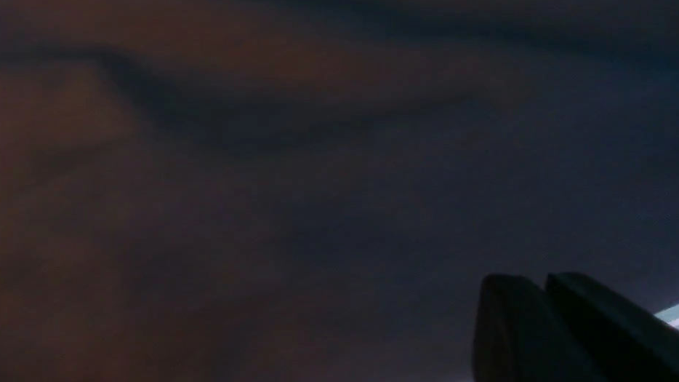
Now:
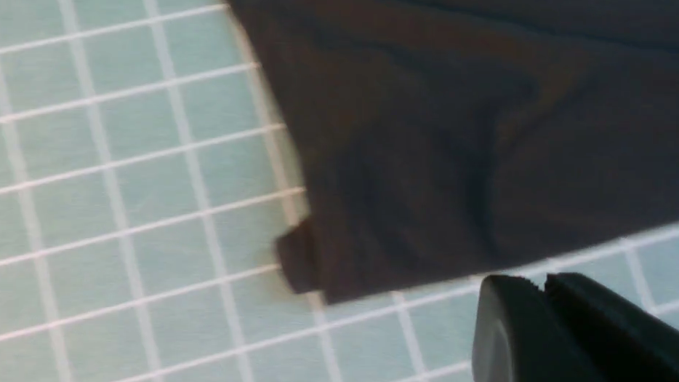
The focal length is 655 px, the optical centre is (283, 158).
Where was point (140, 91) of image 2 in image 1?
out of view
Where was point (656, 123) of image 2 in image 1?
[675, 168]
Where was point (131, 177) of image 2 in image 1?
out of view
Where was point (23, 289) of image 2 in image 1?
out of view
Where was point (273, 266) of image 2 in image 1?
out of view
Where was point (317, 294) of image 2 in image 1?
out of view
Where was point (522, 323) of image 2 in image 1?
on the gripper
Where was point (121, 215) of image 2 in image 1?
out of view
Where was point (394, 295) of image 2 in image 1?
out of view
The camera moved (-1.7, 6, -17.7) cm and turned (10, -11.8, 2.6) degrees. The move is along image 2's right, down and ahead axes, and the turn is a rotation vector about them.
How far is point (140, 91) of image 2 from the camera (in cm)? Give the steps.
Same point in image 1: out of view, so can't triangulate
Depth by eye ≈ 38.2 cm
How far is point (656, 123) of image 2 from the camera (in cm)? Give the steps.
Same point in image 1: (675, 168)
Lens distortion: small
Corrected for the turn = (675, 168) rotated by (-10, 11.8, -2.6) degrees = (900, 271)
Parallax in x = 900 - 656 = 244 px
Pixels from centre = 900 - 283 = 617 px
Depth = (focal length · move right - pixels from centre · move ahead) / parallax = (655 · (-1.7) - 617 · (-17.7)) / 244 = (-1113.5 - (-10920.9)) / 244 = 9807.4 / 244 = 40.2 cm
